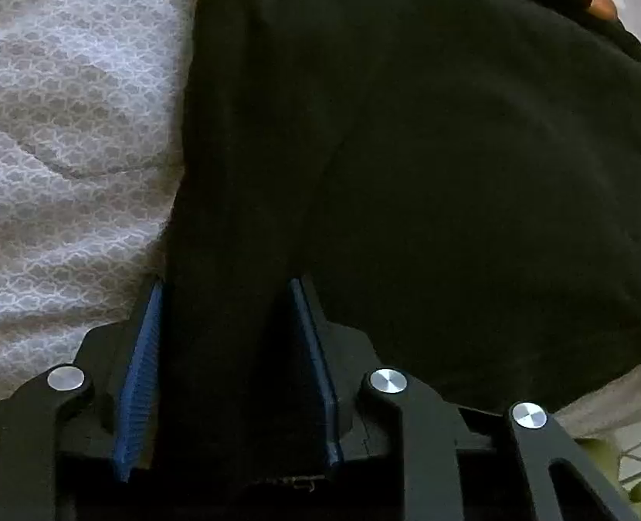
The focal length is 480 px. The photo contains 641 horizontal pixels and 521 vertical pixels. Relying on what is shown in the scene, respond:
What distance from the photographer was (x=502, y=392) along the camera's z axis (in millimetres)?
149

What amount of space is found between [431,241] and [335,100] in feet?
0.172

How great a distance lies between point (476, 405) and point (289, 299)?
75mm

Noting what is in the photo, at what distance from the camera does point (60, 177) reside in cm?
10.0

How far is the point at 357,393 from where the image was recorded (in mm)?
83

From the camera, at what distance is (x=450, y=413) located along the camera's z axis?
0.078 meters

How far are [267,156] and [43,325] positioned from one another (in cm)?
7.1

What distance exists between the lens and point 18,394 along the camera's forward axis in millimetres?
67

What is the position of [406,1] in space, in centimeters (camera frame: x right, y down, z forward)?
(3.9, -10.1, 17.0)

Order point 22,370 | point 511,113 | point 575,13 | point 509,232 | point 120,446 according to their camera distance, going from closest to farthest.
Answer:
1. point 120,446
2. point 22,370
3. point 509,232
4. point 511,113
5. point 575,13

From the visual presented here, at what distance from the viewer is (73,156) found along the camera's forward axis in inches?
4.00

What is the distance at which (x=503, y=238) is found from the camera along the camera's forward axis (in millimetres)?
161

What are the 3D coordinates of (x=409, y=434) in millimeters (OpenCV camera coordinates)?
(15, 28, 72)

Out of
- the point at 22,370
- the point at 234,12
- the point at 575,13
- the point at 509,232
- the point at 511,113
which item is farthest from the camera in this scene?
the point at 575,13

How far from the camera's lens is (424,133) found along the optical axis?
158 millimetres

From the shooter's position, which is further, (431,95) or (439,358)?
(431,95)

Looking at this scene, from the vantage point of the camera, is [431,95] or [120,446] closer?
[120,446]

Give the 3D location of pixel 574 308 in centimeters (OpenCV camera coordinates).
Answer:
(10.1, 2.2, 16.9)

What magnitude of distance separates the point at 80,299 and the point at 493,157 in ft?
0.483

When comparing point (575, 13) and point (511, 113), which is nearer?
point (511, 113)

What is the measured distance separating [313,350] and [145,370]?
0.110 feet

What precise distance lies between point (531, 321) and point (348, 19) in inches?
4.87

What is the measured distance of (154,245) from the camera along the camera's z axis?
111 millimetres
